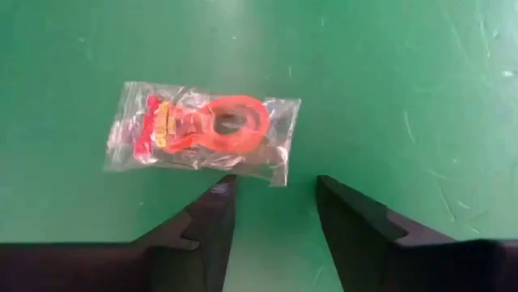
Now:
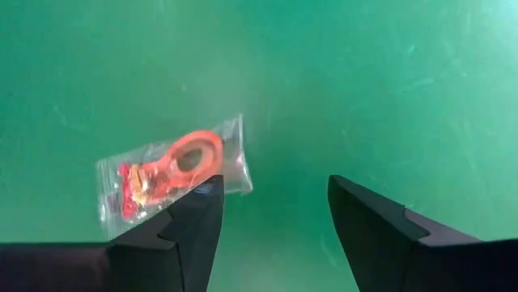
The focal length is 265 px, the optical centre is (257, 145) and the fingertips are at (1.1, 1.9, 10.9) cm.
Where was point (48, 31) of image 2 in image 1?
out of view
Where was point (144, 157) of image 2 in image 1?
[179, 98]
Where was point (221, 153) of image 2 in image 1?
[264, 130]
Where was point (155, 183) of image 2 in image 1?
[182, 132]
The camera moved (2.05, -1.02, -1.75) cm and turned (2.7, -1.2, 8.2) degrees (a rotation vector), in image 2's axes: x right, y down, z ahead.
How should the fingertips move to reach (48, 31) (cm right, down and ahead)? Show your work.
Match in image 1: out of view, so can't triangulate
Depth ≈ 13.3 cm
Right of the camera ≈ -10.7 cm
Down from the camera ≈ -5.8 cm
Offset = (right, down, depth) - fingertips = (-10.7, -5.8, 13.3) - (1.1, 1.9, 10.9) = (-11.8, -7.7, 2.4) cm
Would the fingertips close on that exact spot? no
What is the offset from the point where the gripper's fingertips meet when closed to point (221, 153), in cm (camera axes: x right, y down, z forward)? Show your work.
Match in image 1: (264, 130)
Lens distortion: small
Without the rotation = (264, 130) rotated by (-2.7, 1.2, -8.2) degrees = (268, 141)
Shift in x = 268 - 221 = 47 px
Pixels from centre = 268 - 257 = 11 px
Depth = (focal length · move right - pixels from centre · move ahead) / shift = (265 · 2.05 - 11 · (-1.75)) / 47 = (543.25 - (-19.25)) / 47 = 562.5 / 47 = 12.0 cm
Right of the camera = (x - centre x) · depth / focal length = (221 - 257) · 12.0 / 265 = -1.6 cm
Down from the camera = (y - centre y) · depth / focal length = (153 - 145) · 12.0 / 265 = 0.4 cm
Offset = (right, down, depth) - fingertips = (-1.6, 0.4, 12.0) - (1.1, 1.9, 10.9) = (-2.7, -1.5, 1.1) cm
Would the fingertips close on that exact spot? no
